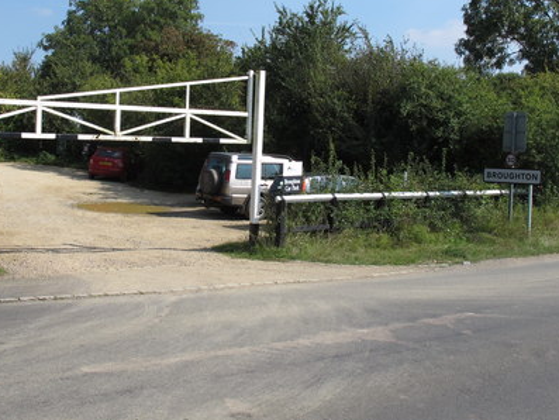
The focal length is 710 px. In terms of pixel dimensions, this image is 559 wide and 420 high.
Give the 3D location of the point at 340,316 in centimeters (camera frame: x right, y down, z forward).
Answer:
(70, 122, 838)

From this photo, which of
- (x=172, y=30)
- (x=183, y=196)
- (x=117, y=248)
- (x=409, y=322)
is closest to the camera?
(x=409, y=322)

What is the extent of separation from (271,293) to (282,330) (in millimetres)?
2118

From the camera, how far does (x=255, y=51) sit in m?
28.8

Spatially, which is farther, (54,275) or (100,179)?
(100,179)

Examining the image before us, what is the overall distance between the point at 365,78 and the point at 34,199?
1157 cm

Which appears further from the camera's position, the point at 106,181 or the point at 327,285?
the point at 106,181

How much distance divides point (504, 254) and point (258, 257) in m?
5.36

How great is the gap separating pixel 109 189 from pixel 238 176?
32.5ft

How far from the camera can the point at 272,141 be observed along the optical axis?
26348 mm

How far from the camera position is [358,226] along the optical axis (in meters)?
14.6

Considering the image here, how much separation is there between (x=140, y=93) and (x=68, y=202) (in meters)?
9.22

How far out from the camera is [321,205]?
1419 centimetres

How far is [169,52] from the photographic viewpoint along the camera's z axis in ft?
176

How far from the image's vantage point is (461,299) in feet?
31.8

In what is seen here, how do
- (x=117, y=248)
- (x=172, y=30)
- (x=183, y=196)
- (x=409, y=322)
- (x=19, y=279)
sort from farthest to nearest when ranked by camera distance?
(x=172, y=30), (x=183, y=196), (x=117, y=248), (x=19, y=279), (x=409, y=322)

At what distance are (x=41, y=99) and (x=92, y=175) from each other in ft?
72.1

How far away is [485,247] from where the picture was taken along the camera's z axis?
1532 cm

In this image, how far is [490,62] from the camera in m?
41.0

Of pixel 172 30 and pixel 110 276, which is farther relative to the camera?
pixel 172 30

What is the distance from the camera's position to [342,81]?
77.5 feet

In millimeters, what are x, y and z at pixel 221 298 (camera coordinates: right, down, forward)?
(-753, 1135, 9294)

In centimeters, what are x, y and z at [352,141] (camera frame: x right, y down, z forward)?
(238, -224, 2320)
